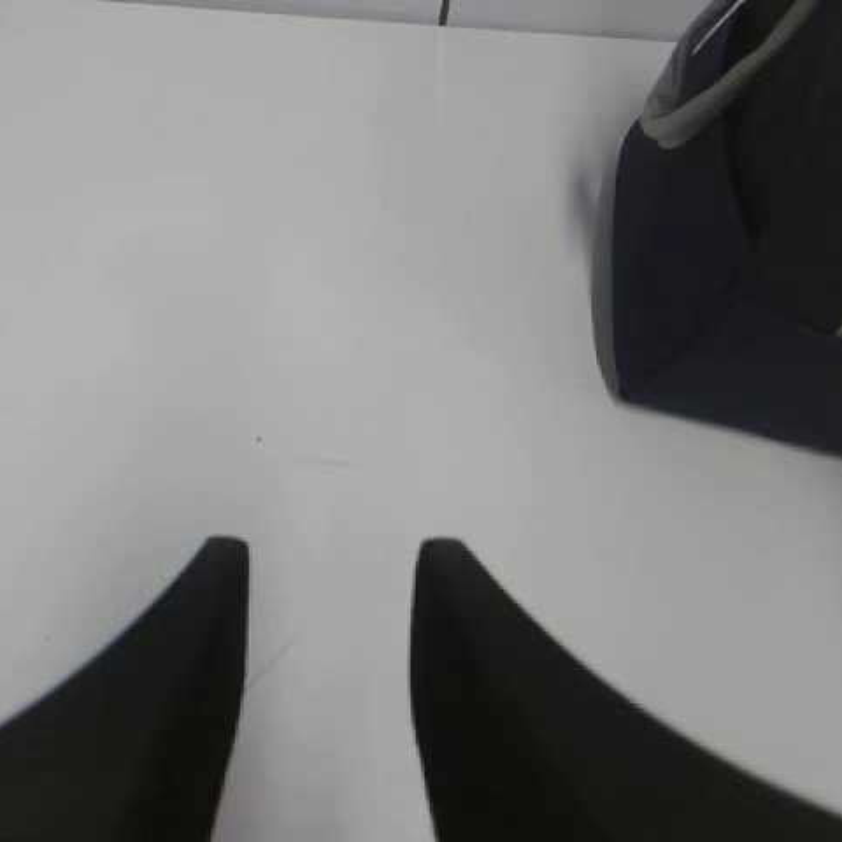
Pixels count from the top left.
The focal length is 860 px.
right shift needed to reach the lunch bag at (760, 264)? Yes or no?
yes
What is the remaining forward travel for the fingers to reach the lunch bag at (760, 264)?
about 0.272 m
